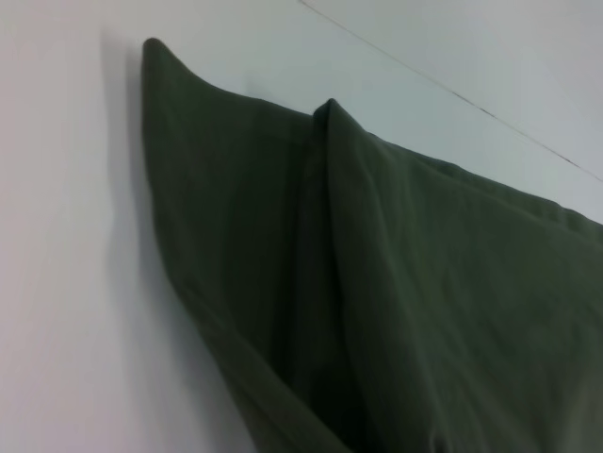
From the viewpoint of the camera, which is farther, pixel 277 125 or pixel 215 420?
pixel 277 125

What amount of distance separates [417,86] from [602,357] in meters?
0.206

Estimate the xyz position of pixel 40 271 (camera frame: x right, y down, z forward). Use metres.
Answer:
(-0.078, 0.013, 0.177)

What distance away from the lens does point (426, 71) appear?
1.288 feet

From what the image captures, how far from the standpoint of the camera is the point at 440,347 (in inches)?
11.09

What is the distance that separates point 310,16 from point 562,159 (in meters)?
0.261

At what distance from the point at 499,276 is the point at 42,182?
0.256 metres

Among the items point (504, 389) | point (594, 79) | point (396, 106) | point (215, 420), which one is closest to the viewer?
point (215, 420)

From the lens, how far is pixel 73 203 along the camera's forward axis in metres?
0.193

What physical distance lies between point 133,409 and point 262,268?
0.078 meters

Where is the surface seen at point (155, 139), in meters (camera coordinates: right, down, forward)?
(-0.054, -0.035, 0.225)

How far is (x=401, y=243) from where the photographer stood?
293 mm

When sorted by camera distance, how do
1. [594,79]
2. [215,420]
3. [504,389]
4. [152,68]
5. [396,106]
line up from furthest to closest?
[594,79]
[396,106]
[504,389]
[152,68]
[215,420]

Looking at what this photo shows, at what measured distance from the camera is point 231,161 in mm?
248

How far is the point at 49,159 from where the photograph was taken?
19.5cm

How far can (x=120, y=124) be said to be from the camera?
0.219 meters

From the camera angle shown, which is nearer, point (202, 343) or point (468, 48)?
point (202, 343)

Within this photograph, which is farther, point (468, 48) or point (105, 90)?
point (468, 48)

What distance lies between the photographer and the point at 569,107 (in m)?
0.544

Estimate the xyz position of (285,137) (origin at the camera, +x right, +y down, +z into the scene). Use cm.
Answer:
(-0.5, -4.4, 27.4)

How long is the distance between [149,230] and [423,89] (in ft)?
0.786

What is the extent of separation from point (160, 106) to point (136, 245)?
64 mm

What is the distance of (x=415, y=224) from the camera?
311mm
